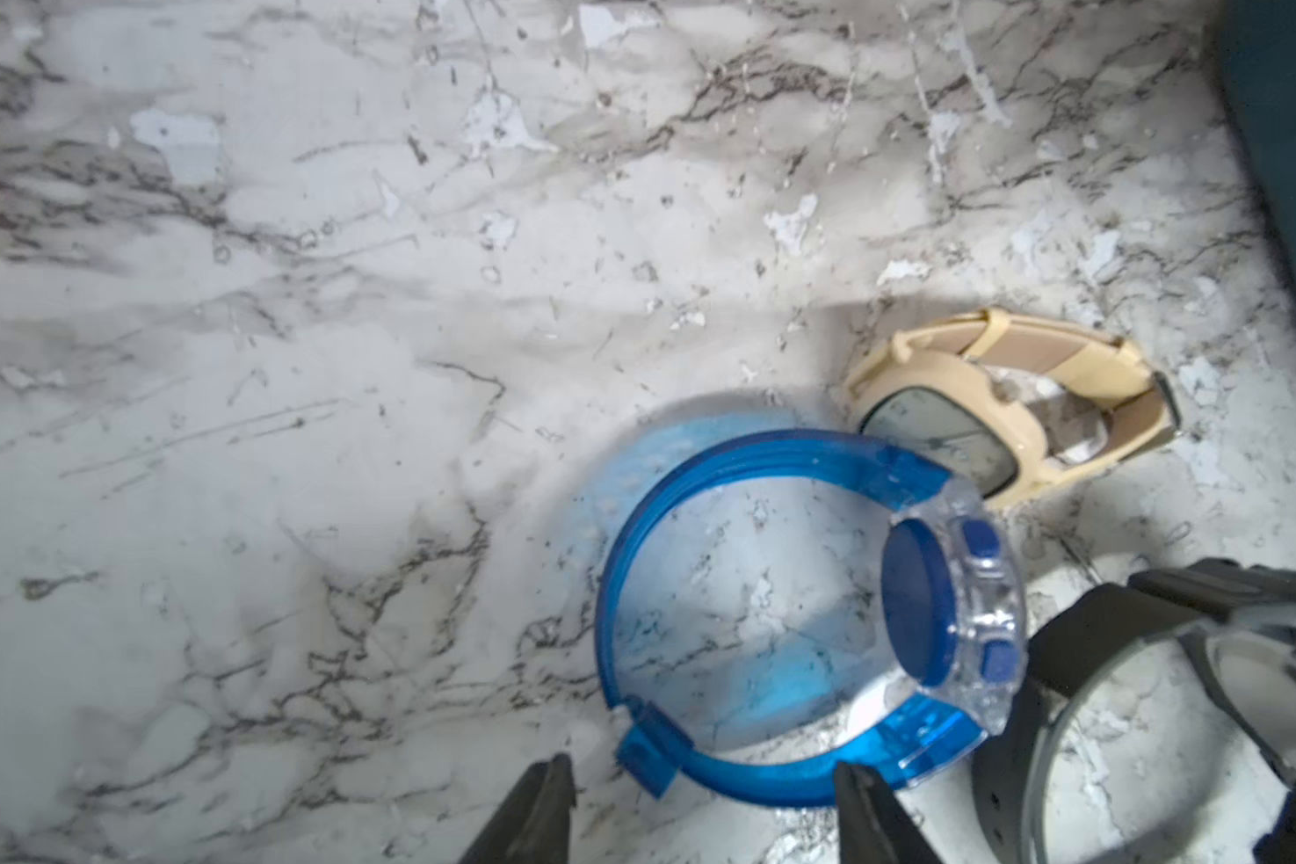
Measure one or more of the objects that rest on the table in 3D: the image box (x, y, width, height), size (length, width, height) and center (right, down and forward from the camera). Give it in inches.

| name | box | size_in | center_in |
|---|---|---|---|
| beige watch | [844, 308, 334, 200] | [2.8, 1.4, 1.3] | [3.1, -0.3, 4.7] |

